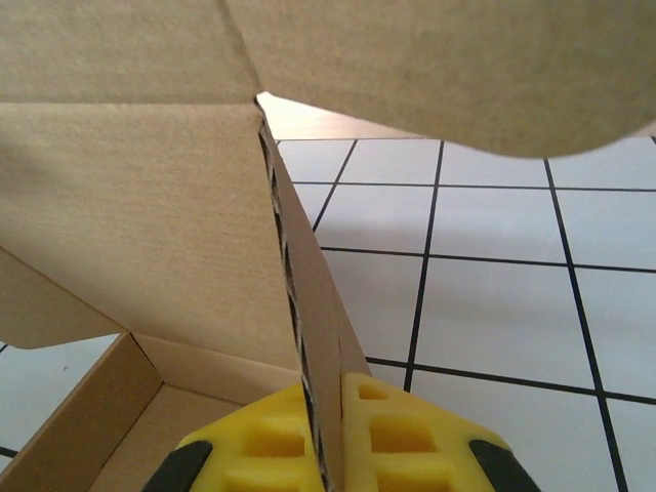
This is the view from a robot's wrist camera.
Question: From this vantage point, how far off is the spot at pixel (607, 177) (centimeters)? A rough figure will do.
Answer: 35 centimeters

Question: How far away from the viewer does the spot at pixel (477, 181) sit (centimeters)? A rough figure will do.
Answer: 38 centimeters

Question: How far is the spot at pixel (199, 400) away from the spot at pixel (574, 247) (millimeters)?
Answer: 280 millimeters

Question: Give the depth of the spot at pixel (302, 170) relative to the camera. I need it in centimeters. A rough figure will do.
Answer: 45 centimeters

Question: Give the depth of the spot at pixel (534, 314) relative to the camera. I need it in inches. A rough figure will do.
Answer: 10 inches

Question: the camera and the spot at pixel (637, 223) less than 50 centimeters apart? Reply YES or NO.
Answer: YES

